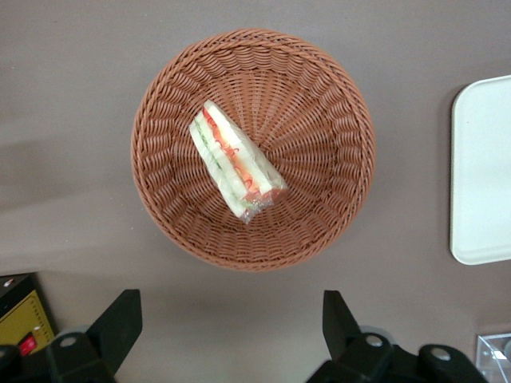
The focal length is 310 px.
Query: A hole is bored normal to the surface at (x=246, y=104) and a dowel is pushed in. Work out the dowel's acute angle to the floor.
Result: around 81°
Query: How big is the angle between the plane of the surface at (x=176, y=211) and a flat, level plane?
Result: around 61°
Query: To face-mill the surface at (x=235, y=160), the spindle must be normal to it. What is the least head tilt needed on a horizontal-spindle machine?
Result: around 45°
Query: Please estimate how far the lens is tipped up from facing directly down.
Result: around 17°
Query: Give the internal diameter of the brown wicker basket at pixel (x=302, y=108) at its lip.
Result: around 27.2 cm
